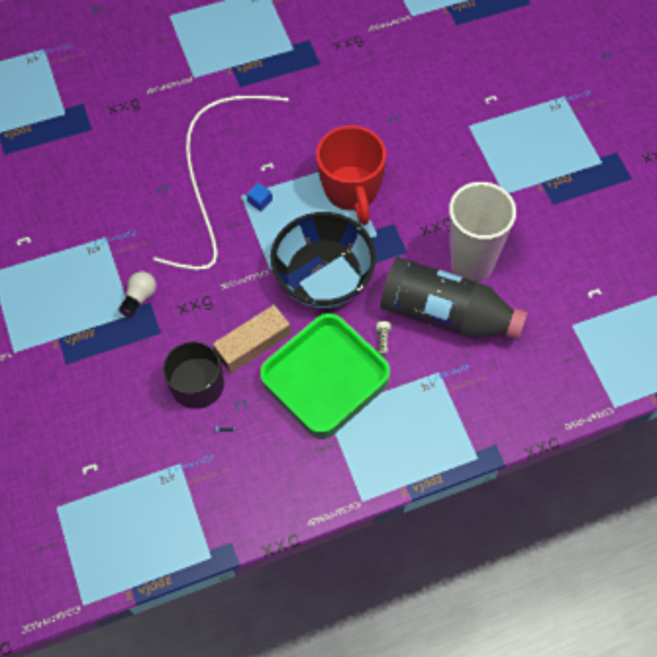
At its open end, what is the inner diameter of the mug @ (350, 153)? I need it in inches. 2.6
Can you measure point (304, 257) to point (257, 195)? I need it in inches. 3.4
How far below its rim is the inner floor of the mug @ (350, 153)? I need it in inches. 2.4
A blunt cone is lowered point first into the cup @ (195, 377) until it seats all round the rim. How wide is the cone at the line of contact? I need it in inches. 2.1
